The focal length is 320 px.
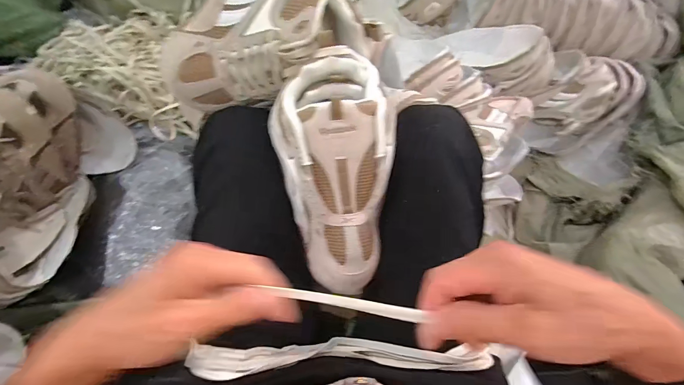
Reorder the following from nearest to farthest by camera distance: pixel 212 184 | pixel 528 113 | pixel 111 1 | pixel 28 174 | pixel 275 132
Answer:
1. pixel 275 132
2. pixel 212 184
3. pixel 28 174
4. pixel 528 113
5. pixel 111 1

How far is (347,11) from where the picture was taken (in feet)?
1.132

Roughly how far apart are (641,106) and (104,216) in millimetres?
1166

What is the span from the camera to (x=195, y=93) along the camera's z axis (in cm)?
37.6

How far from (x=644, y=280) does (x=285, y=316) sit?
624mm

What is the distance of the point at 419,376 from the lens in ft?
1.103

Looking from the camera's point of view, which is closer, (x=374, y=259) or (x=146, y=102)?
(x=374, y=259)

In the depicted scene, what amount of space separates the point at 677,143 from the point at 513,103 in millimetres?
422

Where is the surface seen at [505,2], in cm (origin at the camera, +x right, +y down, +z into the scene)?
(39.2, -45.5, 76.9)

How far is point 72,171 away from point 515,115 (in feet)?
2.708

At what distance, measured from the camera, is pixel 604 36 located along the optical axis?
0.747 meters

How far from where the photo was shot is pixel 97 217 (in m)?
0.590

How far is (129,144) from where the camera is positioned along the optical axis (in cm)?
63.9

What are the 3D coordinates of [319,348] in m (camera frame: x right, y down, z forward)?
(-0.025, 0.175, 0.360)

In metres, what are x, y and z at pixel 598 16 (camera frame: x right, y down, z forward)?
(0.578, -0.398, 0.724)

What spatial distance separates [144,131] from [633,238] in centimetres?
99.3

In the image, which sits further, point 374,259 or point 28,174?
point 28,174

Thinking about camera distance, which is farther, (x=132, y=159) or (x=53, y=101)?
(x=132, y=159)

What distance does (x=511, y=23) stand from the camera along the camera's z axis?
79.1 cm

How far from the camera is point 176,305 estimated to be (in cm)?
18.6

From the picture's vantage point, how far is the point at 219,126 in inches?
14.42

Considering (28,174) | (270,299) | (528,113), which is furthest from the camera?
(528,113)

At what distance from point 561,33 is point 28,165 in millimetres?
1110
